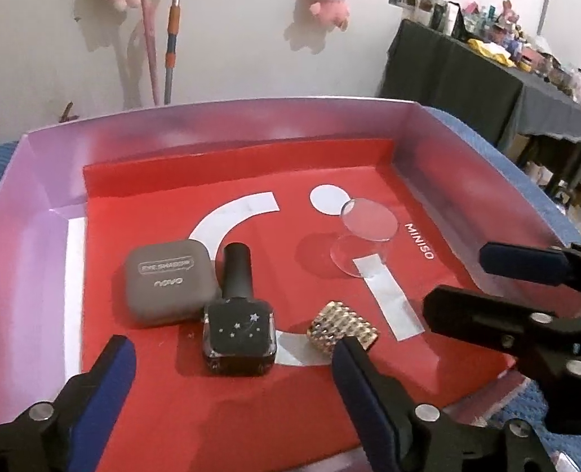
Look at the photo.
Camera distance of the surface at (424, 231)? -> roughly 259 mm
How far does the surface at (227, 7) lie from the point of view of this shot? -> roughly 1034 mm
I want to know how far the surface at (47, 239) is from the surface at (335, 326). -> roughly 194 mm
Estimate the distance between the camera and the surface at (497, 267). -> roughly 177 mm
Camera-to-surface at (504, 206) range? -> roughly 221 mm
